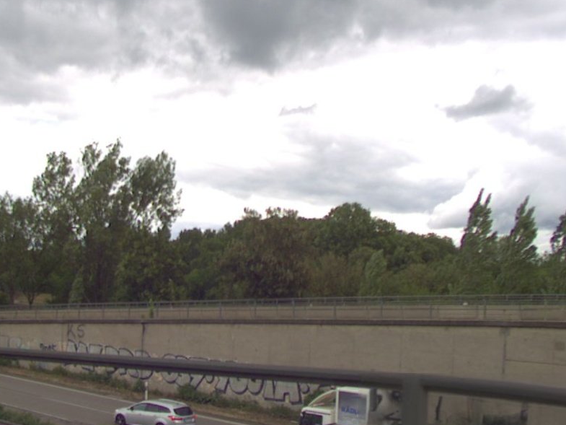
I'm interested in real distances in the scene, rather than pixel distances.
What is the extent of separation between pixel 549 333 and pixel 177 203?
4855cm

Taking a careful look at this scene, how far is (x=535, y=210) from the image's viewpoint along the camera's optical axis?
50.9 m

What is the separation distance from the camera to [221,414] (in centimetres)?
3902

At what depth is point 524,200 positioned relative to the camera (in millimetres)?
51709

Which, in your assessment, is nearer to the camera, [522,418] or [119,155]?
[522,418]

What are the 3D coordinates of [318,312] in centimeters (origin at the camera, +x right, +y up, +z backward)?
(214, -605, -4560)

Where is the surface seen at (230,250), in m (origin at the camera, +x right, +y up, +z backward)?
(-3.93, -2.65, -53.35)

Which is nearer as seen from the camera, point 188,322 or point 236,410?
point 236,410

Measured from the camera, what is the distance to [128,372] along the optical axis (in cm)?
4515

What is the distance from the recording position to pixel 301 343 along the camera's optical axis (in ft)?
127

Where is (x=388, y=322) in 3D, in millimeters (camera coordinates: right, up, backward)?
(6140, -6346, -43954)

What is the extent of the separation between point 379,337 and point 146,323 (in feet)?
51.5

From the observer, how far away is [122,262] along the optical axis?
6005 cm

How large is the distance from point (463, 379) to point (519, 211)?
20428 millimetres

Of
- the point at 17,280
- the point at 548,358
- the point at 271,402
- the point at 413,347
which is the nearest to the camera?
the point at 548,358

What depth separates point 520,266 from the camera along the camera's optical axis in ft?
163

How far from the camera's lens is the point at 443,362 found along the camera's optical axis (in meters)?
34.6

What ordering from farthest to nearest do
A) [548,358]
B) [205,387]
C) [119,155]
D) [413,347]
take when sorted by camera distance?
1. [119,155]
2. [205,387]
3. [413,347]
4. [548,358]

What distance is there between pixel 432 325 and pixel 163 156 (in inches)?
1728

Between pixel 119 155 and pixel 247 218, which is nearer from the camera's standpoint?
pixel 247 218

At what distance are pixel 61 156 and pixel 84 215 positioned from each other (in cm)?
615

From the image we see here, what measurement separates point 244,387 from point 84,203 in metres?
40.6

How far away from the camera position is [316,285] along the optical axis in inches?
2117
